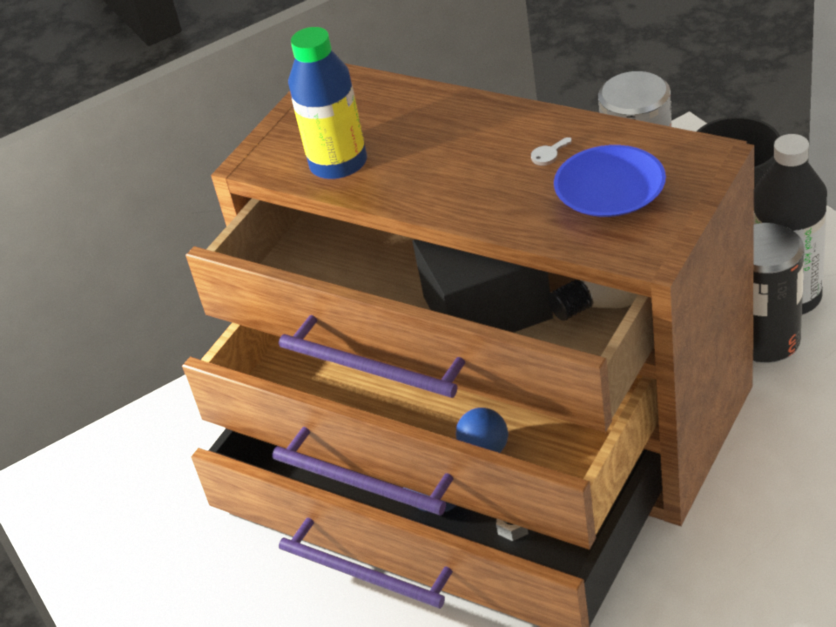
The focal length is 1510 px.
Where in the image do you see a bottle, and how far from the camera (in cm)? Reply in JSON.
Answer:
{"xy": [325, 106], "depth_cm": 120.2}

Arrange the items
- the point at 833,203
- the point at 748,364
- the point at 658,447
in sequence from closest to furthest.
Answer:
the point at 658,447
the point at 748,364
the point at 833,203

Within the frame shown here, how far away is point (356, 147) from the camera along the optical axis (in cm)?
124.2

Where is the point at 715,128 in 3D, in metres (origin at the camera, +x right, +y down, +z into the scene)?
(0.304, -0.189, 1.547)

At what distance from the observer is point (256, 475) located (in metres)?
1.28

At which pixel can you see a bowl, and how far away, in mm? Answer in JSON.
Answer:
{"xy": [610, 180], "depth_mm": 1190}

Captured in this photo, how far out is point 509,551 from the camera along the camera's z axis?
1.27 metres

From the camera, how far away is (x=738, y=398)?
1.35 metres

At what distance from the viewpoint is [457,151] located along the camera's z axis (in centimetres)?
125.3

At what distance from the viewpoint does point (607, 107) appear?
5.095ft

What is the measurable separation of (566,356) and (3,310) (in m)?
0.91

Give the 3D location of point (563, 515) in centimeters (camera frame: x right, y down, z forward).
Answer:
(11.0, 15.3, 114.0)

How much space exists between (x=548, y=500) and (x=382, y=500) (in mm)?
236

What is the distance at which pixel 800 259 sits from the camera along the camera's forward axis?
4.377ft

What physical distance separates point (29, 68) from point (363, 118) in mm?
2173

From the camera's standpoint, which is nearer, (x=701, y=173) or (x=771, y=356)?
(x=701, y=173)

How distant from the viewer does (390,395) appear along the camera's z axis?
1.30 metres

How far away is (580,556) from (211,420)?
13.25 inches

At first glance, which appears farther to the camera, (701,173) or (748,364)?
(748,364)
